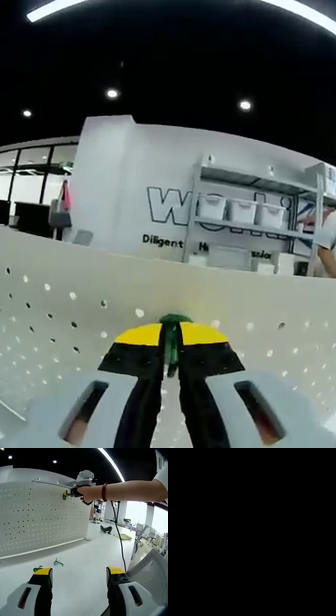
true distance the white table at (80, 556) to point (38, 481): 226.7 centimeters
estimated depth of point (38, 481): 143.0 centimeters
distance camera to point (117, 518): 202.2 centimeters
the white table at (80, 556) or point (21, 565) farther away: the white table at (80, 556)
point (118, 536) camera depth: 87.4 centimeters
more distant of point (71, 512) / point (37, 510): point (71, 512)
